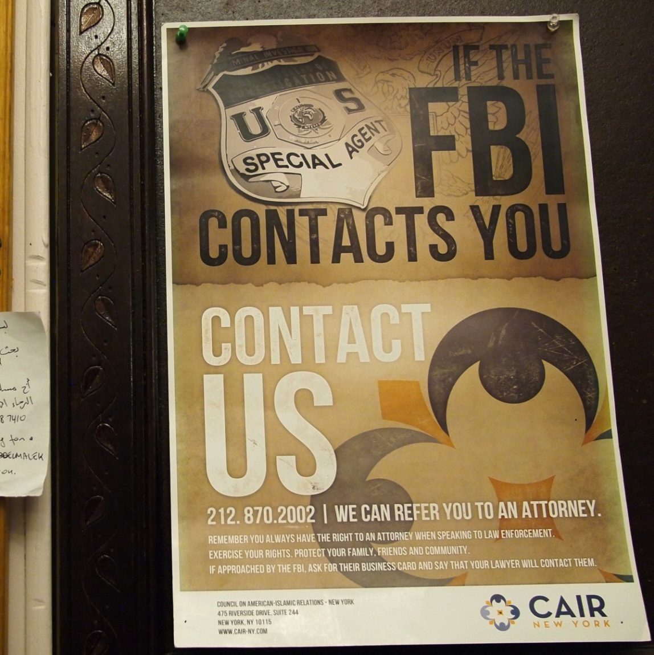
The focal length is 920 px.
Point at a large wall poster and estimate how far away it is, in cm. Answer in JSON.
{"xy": [387, 337], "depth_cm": 63.6}
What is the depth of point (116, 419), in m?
0.622
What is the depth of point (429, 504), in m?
0.622
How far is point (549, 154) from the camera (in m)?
0.654
